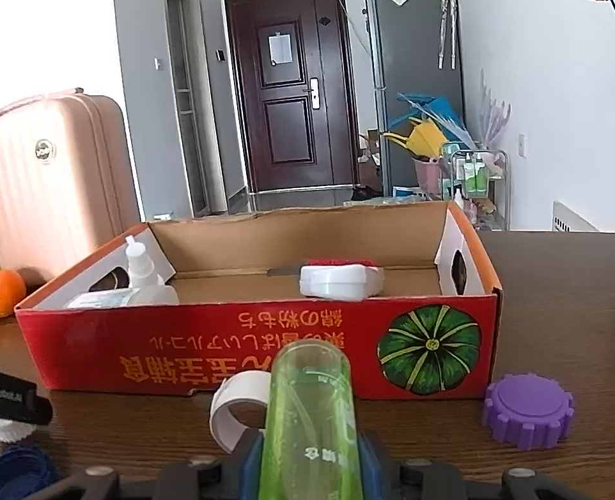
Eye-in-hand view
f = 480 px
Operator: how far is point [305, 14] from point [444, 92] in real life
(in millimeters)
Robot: It's about 2194 millimeters.
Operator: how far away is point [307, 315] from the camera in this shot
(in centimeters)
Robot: 26.0 centimeters from the camera.
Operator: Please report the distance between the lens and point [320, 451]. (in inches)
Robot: The camera is 4.5 inches from point [320, 451].
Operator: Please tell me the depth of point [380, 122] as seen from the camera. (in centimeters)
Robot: Roughly 296.6 centimeters from the viewpoint.
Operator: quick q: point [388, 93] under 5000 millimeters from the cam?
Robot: yes
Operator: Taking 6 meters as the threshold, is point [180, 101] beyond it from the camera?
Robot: no
